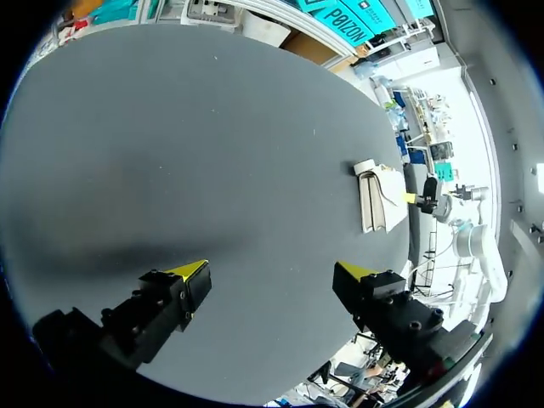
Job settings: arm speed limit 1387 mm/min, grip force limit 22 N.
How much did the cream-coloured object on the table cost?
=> The photo can't tell me that.
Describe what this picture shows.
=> A wide, fisheye view looks down past a black gripper with yellow-tipped fingers at a grey tabletop, where a cream-coloured object sits near the edge by another robot arm, with a cluttered lab-like room beyond.
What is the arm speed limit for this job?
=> 1387 mm/min
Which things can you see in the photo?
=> A grey table, black gripper fingers with yellow tips, a cream-coloured object, a white robot arm, teal boxes and cluttered shelves.
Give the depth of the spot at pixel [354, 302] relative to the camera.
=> Somewhere near 0.08 metres.
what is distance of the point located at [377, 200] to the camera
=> It's 0.34 metres away.
